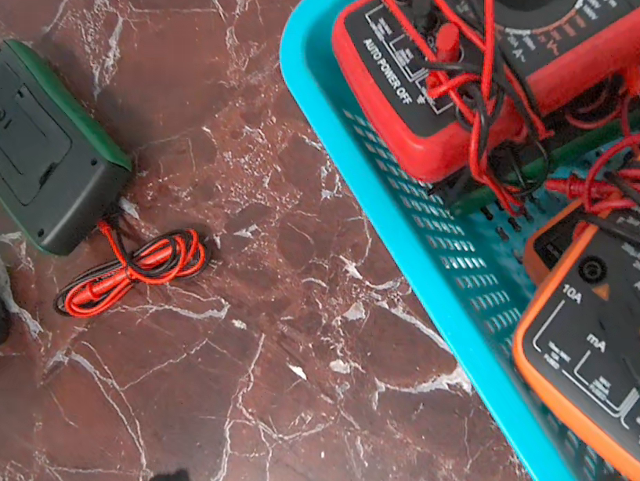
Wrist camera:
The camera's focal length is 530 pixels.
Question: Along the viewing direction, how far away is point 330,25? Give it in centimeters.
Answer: 26.2 cm

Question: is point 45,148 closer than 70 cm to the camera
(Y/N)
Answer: Y

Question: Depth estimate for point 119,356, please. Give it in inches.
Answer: 15.2 in

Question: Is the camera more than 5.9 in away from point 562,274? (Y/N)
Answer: Y

